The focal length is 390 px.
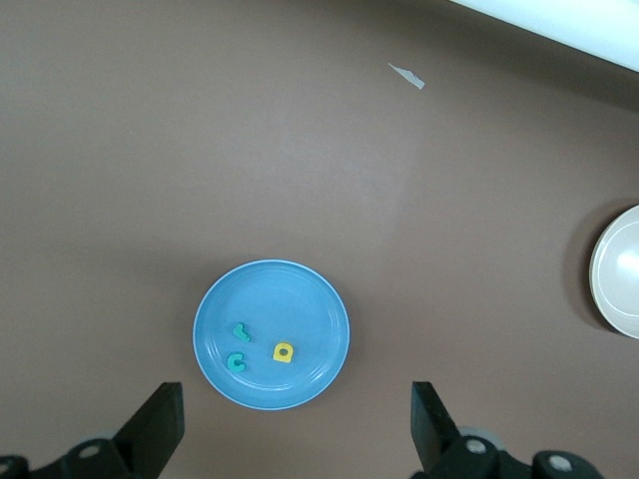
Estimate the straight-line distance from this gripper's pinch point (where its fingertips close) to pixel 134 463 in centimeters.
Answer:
6.9

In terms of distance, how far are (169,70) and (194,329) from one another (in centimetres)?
32.3

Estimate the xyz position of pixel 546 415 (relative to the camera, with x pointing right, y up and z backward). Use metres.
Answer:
(0.329, -0.252, -0.563)

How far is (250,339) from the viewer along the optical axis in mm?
507

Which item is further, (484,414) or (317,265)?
(484,414)

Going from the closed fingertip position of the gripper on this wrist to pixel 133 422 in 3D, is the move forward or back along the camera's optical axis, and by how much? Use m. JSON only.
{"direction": "back", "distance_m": 0.047}

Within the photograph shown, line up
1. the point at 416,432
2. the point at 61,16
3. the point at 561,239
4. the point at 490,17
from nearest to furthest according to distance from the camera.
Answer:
the point at 416,432 < the point at 61,16 < the point at 490,17 < the point at 561,239

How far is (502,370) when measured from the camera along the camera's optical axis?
551 millimetres

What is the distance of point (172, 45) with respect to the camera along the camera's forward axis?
47.3 centimetres

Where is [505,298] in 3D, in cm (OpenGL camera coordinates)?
(25.7, -7.7, -54.1)

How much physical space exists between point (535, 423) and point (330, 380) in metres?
0.321

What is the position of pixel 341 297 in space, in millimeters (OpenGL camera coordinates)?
(26, -73, -521)

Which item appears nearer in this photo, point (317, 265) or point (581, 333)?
point (317, 265)

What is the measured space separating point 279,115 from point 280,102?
1.6 centimetres

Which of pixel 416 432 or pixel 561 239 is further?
pixel 561 239

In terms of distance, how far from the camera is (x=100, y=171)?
1.574 feet

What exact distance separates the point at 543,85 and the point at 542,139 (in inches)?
2.82

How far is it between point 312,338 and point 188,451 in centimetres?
23.0

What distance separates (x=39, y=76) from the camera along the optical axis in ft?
1.520

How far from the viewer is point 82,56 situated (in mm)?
465

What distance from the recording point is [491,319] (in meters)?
0.542

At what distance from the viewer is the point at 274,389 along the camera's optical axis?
1.678 ft

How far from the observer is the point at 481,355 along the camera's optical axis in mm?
545

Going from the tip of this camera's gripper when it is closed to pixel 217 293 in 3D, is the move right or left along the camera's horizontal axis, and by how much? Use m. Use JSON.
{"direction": "left", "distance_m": 0.124}

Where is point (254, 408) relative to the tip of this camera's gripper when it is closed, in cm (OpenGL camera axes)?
(-7.8, -15.0, -33.2)

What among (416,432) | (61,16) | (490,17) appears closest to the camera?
(416,432)

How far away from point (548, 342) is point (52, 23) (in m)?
0.771
